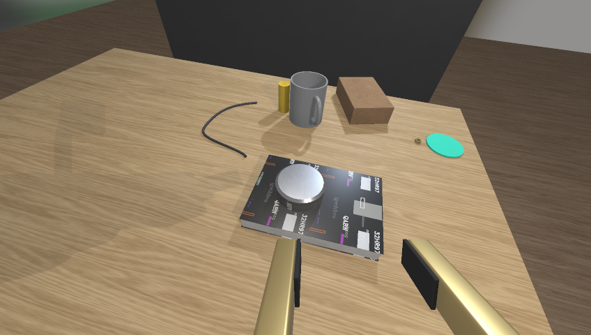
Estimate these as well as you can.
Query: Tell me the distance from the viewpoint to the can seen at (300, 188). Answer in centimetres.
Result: approximately 37.9 centimetres
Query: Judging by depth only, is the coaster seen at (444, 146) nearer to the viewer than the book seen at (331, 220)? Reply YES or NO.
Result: NO
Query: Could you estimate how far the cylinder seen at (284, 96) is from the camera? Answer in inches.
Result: approximately 23.4 inches
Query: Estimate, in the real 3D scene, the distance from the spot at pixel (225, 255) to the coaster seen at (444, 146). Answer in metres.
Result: approximately 0.546 metres
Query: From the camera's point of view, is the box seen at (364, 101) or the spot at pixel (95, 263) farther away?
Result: the box seen at (364, 101)
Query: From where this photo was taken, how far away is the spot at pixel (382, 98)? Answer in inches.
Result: approximately 24.1 inches
